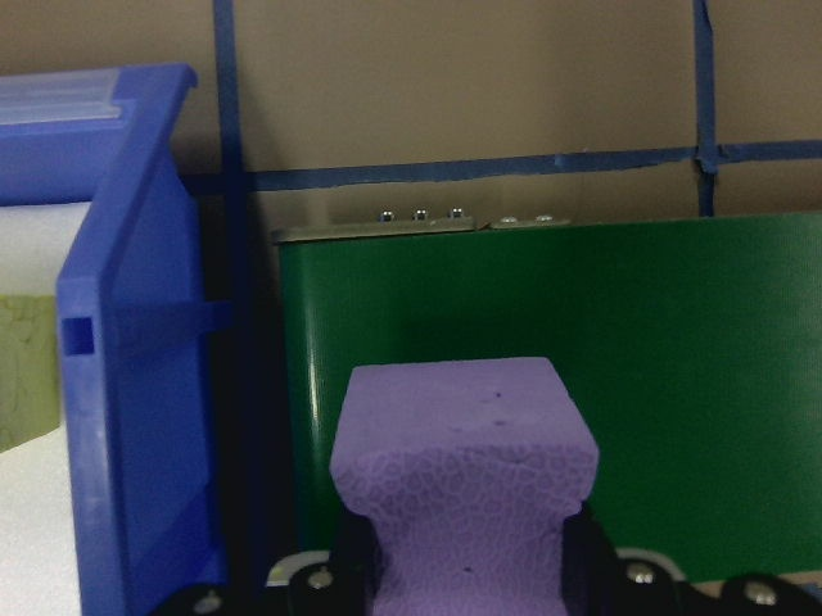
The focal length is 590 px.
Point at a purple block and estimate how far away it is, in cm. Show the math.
Location: (466, 458)
Endpoints: (337, 487), (591, 487)
Size in the image = 591 - 337 = 254 px
Physical size: about 5.7 cm
Depth = focal length * physical size / size in the image = 590 * 5.7 / 254 = 13.2 cm
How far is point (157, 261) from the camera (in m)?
0.234
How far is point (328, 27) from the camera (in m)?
0.291
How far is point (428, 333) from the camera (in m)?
0.224
